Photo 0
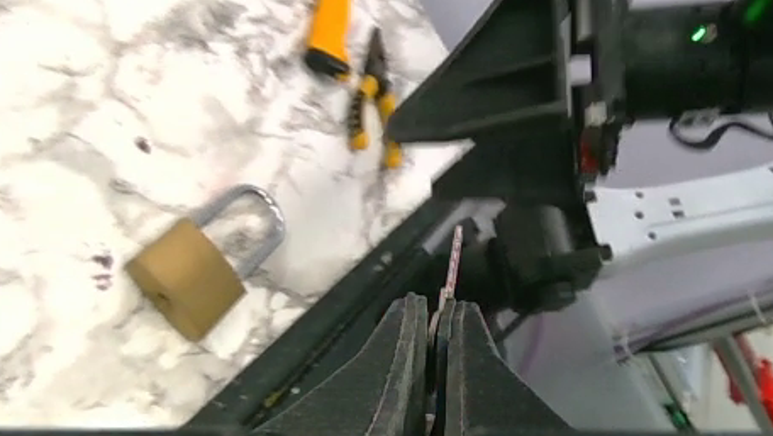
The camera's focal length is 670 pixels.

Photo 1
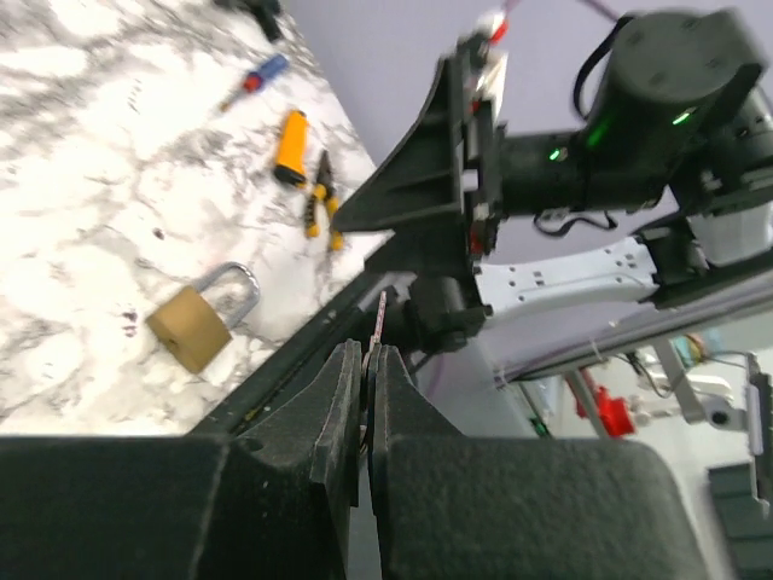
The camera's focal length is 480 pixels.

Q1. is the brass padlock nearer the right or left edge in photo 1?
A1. Left

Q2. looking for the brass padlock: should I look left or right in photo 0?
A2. Left

